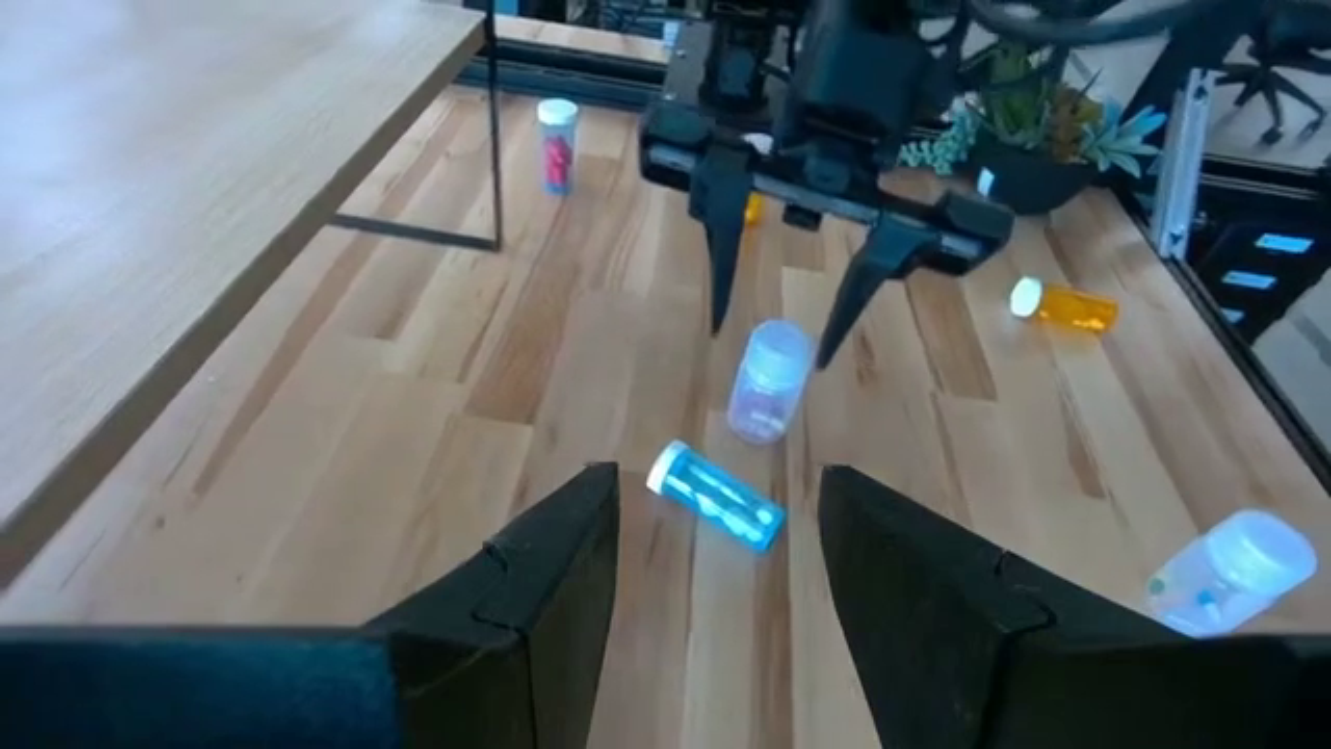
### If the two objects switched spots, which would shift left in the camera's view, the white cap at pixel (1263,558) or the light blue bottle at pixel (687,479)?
The white cap.

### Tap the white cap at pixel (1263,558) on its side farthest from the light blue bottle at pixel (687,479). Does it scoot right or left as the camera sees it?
Left.

